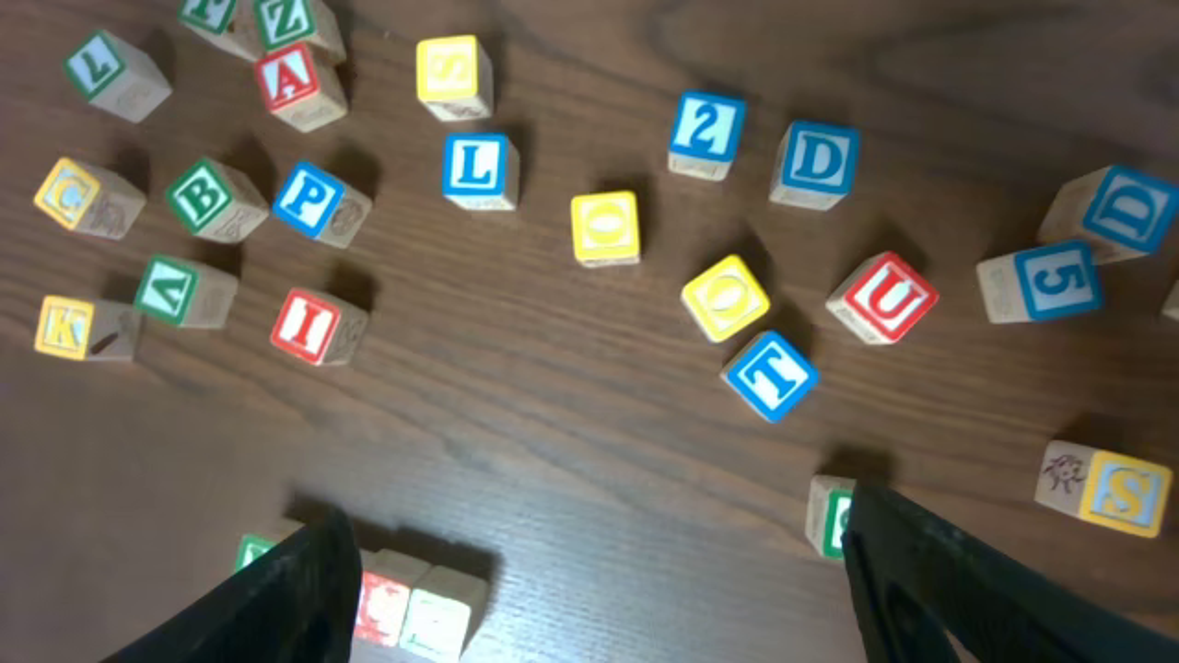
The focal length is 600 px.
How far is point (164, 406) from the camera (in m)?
0.335
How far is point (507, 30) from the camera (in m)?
0.317
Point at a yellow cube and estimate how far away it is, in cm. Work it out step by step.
Pixel: (726, 301)
Opposite edges: (695, 319), (754, 279)
Size in the image = √((754 − 695)² + (319 − 279)²) = 71 px
True size ≈ 3.2 cm
Distance from the camera = focal length × true size / size in the image = 600 × 3.2 / 71 = 27.0 cm
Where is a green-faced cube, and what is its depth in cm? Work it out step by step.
Pixel: (218, 205)
Opposite edges: (189, 227), (248, 177)
Size in the image = √((248 − 189)² + (227 − 177)²) = 77 px
True size ≈ 4.0 cm
Distance from the camera = focal length × true size / size in the image = 600 × 4.0 / 77 = 31.2 cm
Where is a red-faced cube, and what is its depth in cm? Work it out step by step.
Pixel: (881, 301)
Opposite edges: (854, 272), (910, 328)
Size in the image = √((910 − 854)² + (328 − 272)²) = 79 px
True size ≈ 3.4 cm
Distance from the camera = focal length × true size / size in the image = 600 × 3.4 / 79 = 25.8 cm
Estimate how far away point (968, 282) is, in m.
0.283
